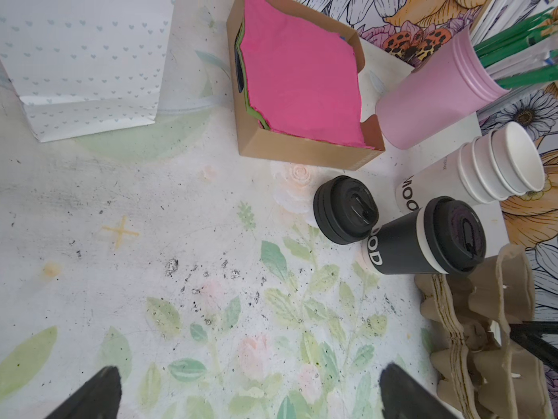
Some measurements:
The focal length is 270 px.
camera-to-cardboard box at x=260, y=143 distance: 321 millimeters.
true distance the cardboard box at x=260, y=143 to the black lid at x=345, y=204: 133 millimeters.
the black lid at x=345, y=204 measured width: 88 millimeters.
